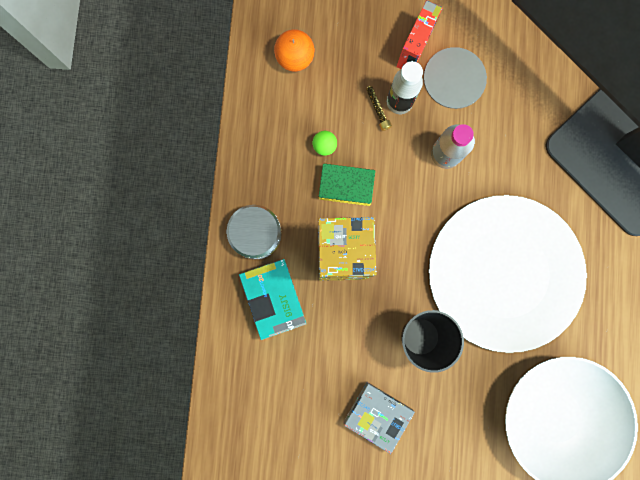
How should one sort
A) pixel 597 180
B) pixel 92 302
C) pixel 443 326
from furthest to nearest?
pixel 92 302 > pixel 597 180 > pixel 443 326

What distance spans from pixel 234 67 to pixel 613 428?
0.834 metres

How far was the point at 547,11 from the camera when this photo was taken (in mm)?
841

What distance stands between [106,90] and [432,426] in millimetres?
1574

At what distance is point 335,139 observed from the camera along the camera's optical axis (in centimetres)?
94.3

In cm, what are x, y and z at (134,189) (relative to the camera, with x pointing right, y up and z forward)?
(-60.8, 16.5, 192.3)

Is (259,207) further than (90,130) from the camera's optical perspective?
No

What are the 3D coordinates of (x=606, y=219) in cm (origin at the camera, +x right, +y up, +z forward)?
(46.9, 3.4, 96.1)

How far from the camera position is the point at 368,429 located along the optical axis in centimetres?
89.9

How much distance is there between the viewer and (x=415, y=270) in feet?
3.124

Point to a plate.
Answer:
[508,273]

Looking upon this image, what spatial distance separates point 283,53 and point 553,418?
28.25 inches

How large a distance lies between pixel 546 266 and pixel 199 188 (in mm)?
1255

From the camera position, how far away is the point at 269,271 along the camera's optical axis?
91.8 centimetres

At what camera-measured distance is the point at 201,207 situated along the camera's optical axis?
1.918 m

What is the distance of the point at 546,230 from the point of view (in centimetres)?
94.8

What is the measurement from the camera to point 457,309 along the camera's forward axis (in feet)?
3.063

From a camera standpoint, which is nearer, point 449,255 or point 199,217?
point 449,255
